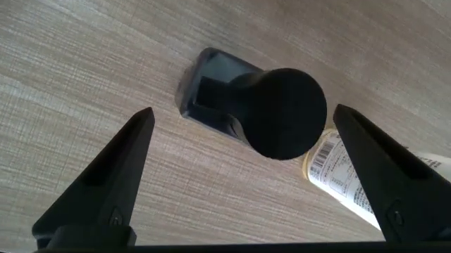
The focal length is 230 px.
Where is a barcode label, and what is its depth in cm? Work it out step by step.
Position in the image: (320, 159)
Endpoints: (313, 176), (328, 141)
Apparent size = √((328 − 313)² + (176 − 141)²) = 38 px
Actual size ≈ 3.6 cm
Distance from the camera = focal length × actual size / apparent size = 230 × 3.6 / 38 = 21.8 cm
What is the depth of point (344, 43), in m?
0.228
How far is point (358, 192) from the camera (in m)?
0.166
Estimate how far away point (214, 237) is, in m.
0.218
